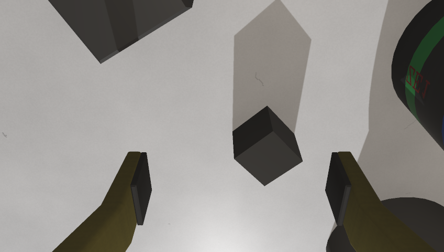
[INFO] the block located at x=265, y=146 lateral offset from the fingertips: Right 1.3 centimetres.
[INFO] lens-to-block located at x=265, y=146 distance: 16.1 centimetres.
